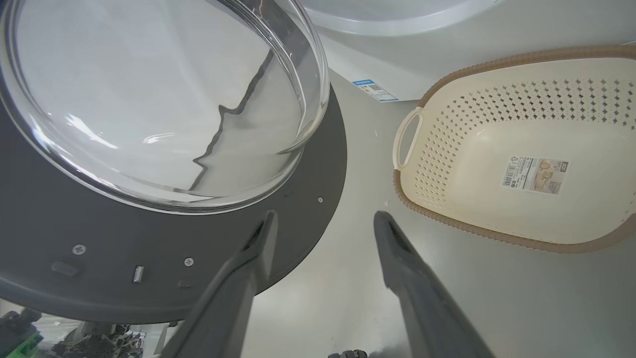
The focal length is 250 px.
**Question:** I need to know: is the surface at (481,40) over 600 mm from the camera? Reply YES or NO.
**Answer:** NO

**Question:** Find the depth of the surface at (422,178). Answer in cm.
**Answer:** Estimated at 43.6 cm.

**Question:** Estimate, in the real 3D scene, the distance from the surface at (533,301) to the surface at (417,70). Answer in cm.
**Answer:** 41.3 cm

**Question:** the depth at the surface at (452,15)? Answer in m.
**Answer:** Roughly 0.290 m from the viewpoint.

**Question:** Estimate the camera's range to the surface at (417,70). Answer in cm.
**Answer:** 42.9 cm.

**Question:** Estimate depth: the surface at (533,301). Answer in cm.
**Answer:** It's about 34.4 cm away.

